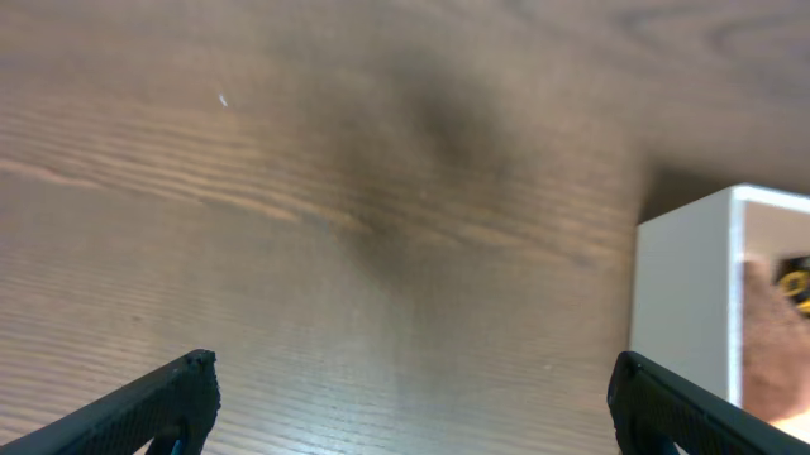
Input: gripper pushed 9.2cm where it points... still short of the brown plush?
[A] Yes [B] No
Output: A
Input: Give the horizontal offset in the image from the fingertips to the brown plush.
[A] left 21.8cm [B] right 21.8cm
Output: B
